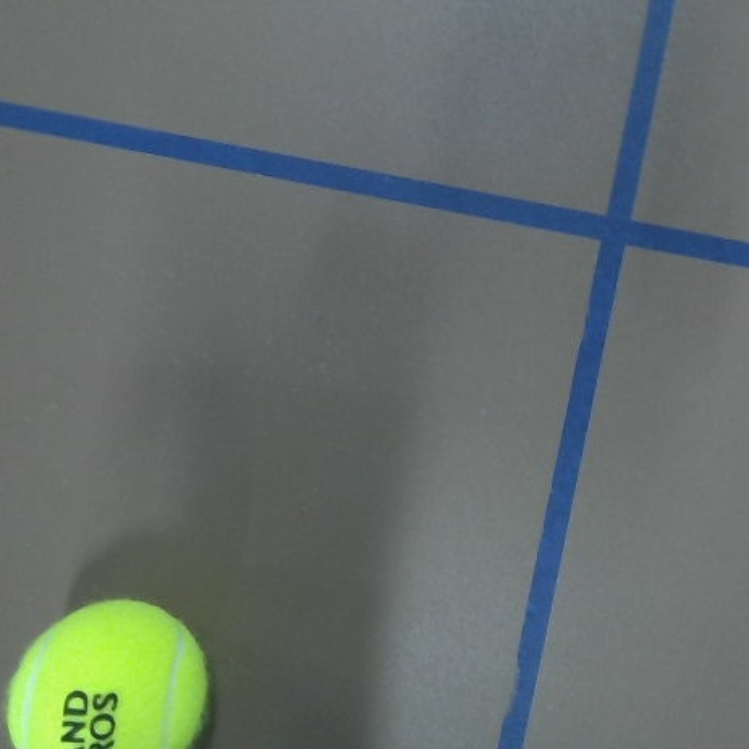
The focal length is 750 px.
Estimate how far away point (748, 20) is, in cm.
30.5
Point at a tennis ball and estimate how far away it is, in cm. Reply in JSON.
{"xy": [112, 678], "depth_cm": 26.0}
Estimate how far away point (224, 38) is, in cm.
31.7
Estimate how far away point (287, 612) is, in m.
0.317
